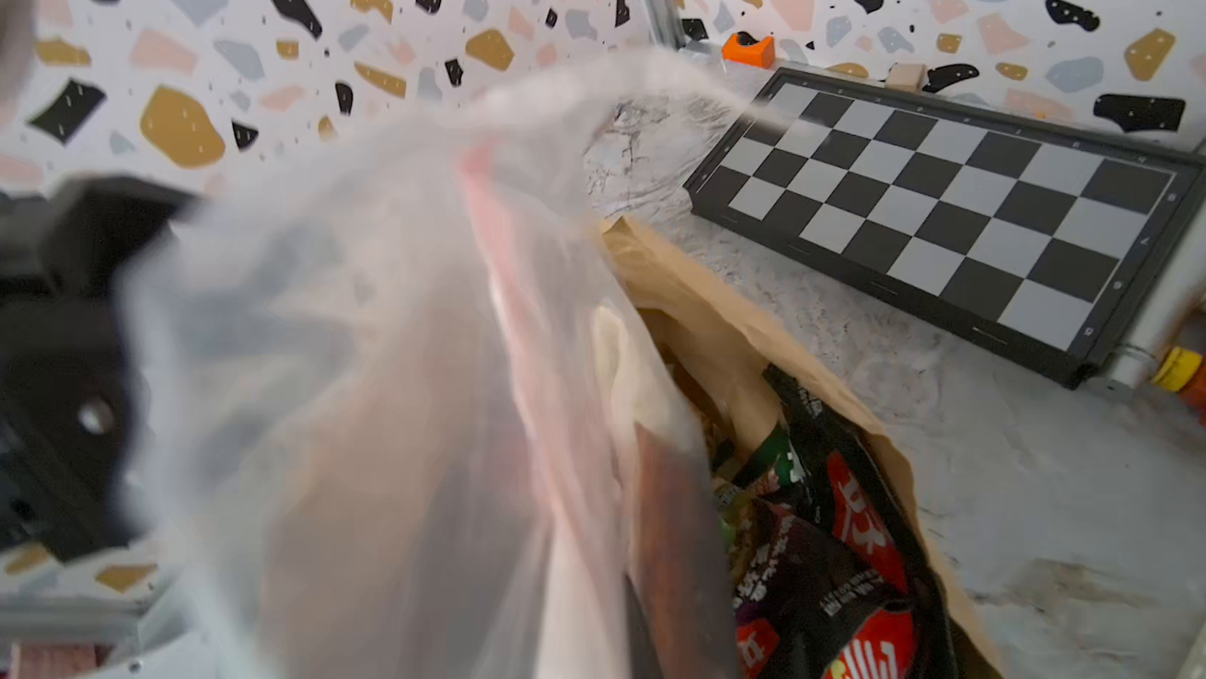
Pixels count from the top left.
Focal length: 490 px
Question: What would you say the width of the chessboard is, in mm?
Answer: 185

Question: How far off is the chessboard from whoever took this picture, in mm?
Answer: 378

